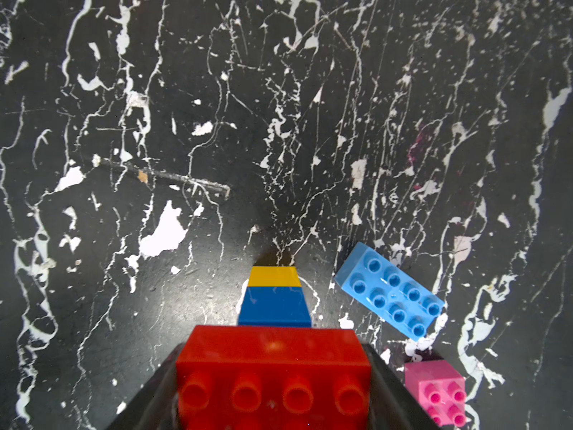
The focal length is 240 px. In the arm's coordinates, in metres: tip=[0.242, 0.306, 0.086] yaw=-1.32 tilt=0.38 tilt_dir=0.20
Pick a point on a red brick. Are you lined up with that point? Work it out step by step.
Red brick: pixel (269, 346)
Spot straight below the gripper: (278, 354)
Offset right in the picture ≈ -0.004 m
Offset up in the picture ≈ 0.008 m
Picture right, in the arm's axes = (cos(yaw), sin(yaw)) = (cos(-1.32), sin(-1.32)) = (0.248, -0.969)
Picture up, in the arm's axes = (-sin(yaw), cos(yaw)) = (0.969, 0.248)
Move = offset right × picture right + offset up × picture up = -0.004 × (0.248, -0.969) + 0.008 × (0.969, 0.248) = (0.007, 0.006) m
Target = tip + move = (0.242, 0.306) + (0.007, 0.006) = (0.249, 0.312) m
Length of the move = √(0.007² + 0.006²) = 0.009 m
Lined up (within 0.02 m)? 0.009 < 0.02, so yes
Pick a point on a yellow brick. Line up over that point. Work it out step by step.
Yellow brick: pixel (274, 275)
Spot straight below the gripper: (278, 354)
Offset right in the picture ≈ -0.002 m
Offset up in the picture ≈ 0.010 m
Picture right, in the arm's axes = (cos(yaw), sin(yaw)) = (cos(-1.32), sin(-1.32)) = (0.248, -0.969)
Picture up, in the arm's axes = (-sin(yaw), cos(yaw)) = (0.969, 0.248)
Move = offset right × picture right + offset up × picture up = -0.002 × (0.248, -0.969) + 0.010 × (0.969, 0.248) = (0.009, 0.004) m
Target = tip + move = (0.242, 0.306) + (0.009, 0.004) = (0.251, 0.310) m
Length of the move = √(0.009² + 0.004²) = 0.010 m
Lined up before the move (within 0.02 m)? 0.010 < 0.02, so yes
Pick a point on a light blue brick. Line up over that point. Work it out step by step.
Light blue brick: pixel (389, 291)
Spot straight below the gripper: (278, 354)
Offset right in the picture ≈ 0.074 m
Offset up in the picture ≈ 0.001 m
Picture right, in the arm's axes = (cos(yaw), sin(yaw)) = (cos(-1.32), sin(-1.32)) = (0.248, -0.969)
Picture up, in the arm's axes = (-sin(yaw), cos(yaw)) = (0.969, 0.248)
Move = offset right × picture right + offset up × picture up = 0.074 × (0.248, -0.969) + 0.001 × (0.969, 0.248) = (0.019, -0.071) m
Target = tip + move = (0.242, 0.306) + (0.019, -0.071) = (0.261, 0.235) m
Length of the move = √(0.019² + (-0.071)²) = 0.073 m
Lined up before the move (within 0.02 m)? 0.073 ≥ 0.02, so no
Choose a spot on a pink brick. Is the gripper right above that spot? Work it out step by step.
Pink brick: pixel (436, 391)
Spot straight below the gripper: (278, 354)
Offset right in the picture ≈ 0.108 m
Offset up in the picture ≈ -0.064 m
Picture right, in the arm's axes = (cos(yaw), sin(yaw)) = (cos(-1.32), sin(-1.32)) = (0.248, -0.969)
Picture up, in the arm's axes = (-sin(yaw), cos(yaw)) = (0.969, 0.248)
Move = offset right × picture right + offset up × picture up = 0.108 × (0.248, -0.969) + (-0.064) × (0.969, 0.248) = (-0.035, -0.121) m
Target = tip + move = (0.242, 0.306) + (-0.035, -0.121) = (0.207, 0.185) m
Length of the move = √((-0.035)² + (-0.121)²) = 0.126 m
Lined up (within 0.02 m)? 0.126 ≥ 0.02, so no
